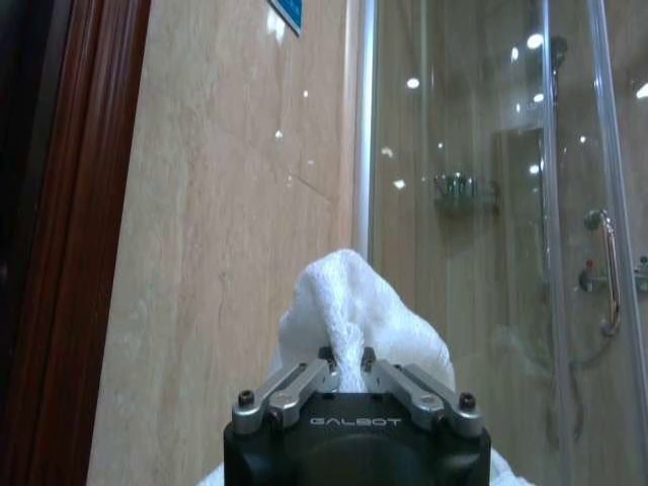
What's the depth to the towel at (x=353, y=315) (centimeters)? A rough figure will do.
Around 21 centimeters.

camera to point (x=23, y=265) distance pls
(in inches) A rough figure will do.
Around 12 inches.

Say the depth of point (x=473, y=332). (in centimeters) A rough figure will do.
Around 63 centimeters.

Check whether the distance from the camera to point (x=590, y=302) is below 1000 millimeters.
Yes.

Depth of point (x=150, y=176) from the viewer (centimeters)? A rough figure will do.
Around 40 centimeters.

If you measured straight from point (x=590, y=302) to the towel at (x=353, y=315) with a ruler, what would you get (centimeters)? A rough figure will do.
Around 53 centimeters.

